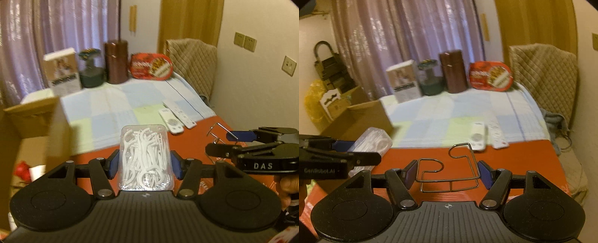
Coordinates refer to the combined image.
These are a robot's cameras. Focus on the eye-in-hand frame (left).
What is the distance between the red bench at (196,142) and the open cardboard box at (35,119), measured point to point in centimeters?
47.8 centimeters.

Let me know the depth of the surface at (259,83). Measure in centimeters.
63.9 centimeters.

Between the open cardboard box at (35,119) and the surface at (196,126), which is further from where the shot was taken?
The surface at (196,126).

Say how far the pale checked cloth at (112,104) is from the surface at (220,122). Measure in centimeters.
40.1 centimeters.

